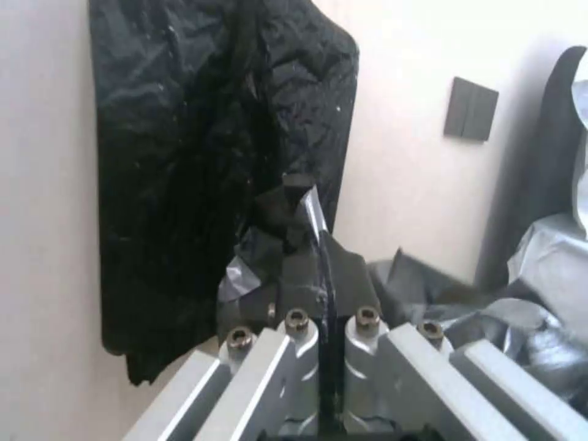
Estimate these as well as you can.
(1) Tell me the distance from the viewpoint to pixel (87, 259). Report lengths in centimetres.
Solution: Approx. 35.5 centimetres
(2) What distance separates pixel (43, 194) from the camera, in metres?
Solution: Approx. 0.316 metres
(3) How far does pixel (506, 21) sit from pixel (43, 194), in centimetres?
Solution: Approx. 85.6 centimetres
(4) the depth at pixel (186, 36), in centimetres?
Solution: Approx. 29.4 centimetres
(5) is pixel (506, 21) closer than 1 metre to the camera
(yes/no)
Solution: Yes
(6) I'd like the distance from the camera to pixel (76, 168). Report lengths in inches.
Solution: Approx. 12.8 inches
